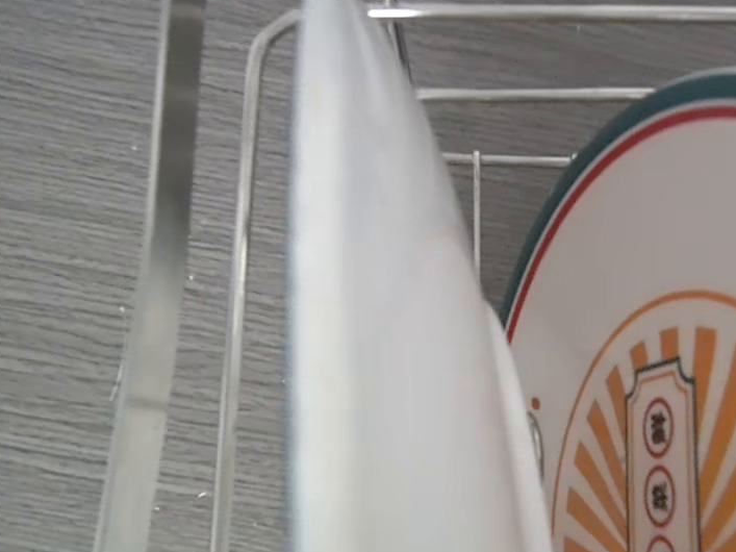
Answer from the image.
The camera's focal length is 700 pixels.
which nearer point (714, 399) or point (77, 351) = Point (714, 399).
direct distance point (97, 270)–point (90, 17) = 8.8 centimetres.
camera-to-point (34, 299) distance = 26.5 centimetres.
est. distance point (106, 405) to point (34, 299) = 4.2 centimetres.
